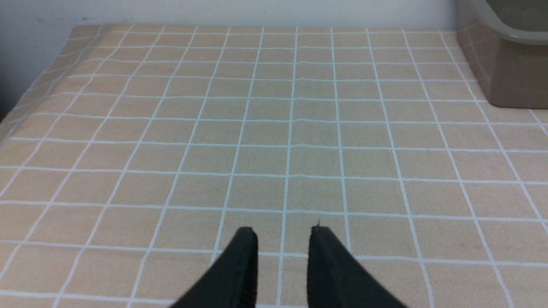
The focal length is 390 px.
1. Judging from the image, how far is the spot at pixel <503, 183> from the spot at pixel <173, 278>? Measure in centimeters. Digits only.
26.9
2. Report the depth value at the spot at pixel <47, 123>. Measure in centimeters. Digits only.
39.5
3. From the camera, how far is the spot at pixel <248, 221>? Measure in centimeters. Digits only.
29.7
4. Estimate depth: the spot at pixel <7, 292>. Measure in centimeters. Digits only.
25.7
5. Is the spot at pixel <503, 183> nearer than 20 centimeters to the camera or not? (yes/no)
No
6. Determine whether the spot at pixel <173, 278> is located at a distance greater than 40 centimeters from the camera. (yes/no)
No
